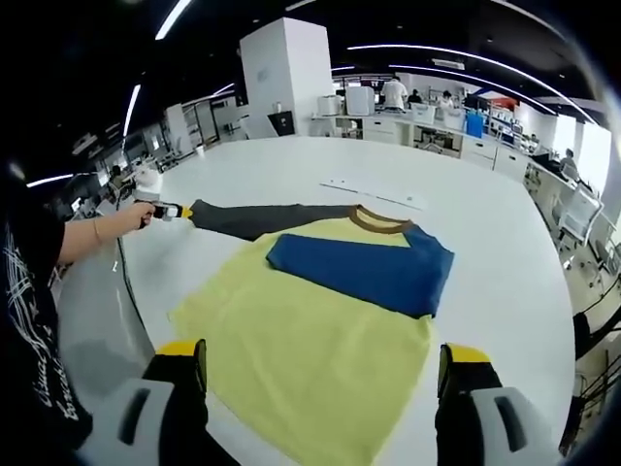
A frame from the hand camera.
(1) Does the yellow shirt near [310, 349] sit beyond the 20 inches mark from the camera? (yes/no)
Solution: No
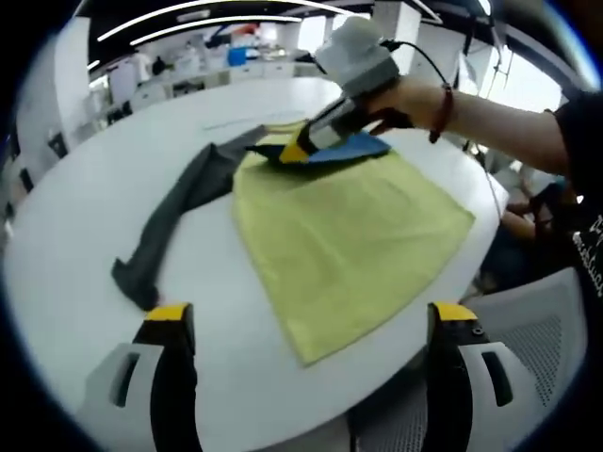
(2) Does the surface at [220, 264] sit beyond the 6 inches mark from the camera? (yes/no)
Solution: Yes
